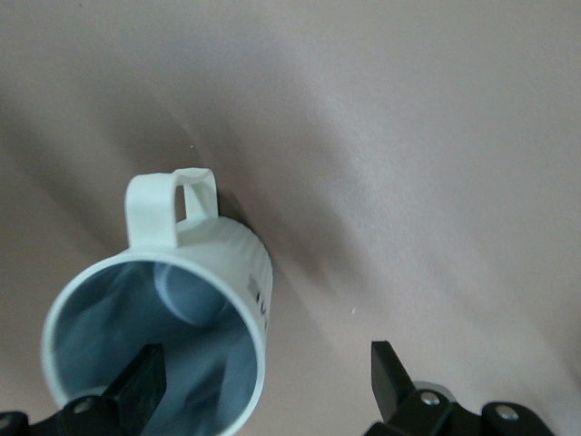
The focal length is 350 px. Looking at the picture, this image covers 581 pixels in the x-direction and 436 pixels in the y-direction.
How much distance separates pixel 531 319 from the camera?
0.215 m

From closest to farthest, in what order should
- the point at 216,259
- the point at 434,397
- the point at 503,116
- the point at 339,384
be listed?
the point at 434,397 < the point at 216,259 < the point at 503,116 < the point at 339,384

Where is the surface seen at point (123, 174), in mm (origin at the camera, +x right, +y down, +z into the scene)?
(-96, -25, 199)

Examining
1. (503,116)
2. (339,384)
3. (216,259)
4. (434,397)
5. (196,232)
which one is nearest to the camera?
(434,397)

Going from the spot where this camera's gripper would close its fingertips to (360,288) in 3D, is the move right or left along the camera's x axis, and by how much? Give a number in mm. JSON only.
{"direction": "right", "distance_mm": 52}

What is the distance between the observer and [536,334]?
217mm

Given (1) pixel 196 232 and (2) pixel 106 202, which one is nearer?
(1) pixel 196 232

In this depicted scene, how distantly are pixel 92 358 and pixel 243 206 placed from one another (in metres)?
0.103

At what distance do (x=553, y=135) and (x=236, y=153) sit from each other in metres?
0.177

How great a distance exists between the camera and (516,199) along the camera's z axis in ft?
0.659

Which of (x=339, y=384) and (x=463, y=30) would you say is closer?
(x=463, y=30)

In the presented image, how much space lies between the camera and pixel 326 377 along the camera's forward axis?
8.80 inches

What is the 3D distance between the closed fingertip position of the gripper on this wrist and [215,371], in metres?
0.028

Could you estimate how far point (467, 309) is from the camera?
214 mm

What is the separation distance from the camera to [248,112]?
192 millimetres

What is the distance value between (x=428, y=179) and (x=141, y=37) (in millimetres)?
175

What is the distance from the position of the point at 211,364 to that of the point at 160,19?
179 millimetres

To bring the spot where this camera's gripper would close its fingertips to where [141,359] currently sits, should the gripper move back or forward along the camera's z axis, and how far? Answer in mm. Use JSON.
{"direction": "back", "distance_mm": 31}

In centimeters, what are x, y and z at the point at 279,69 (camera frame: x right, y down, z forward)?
(-0.7, -8.1, 18.8)

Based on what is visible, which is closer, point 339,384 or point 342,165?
point 342,165

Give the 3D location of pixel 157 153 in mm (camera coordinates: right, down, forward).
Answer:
(-76, -37, 197)

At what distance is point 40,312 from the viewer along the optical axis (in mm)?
216

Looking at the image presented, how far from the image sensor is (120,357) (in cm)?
15.7

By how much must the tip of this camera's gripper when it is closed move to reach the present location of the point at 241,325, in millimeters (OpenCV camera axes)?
(-16, -3, 25)

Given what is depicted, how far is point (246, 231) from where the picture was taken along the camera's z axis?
0.199 m

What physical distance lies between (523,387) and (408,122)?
0.608ft

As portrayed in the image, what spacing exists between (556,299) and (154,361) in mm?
228
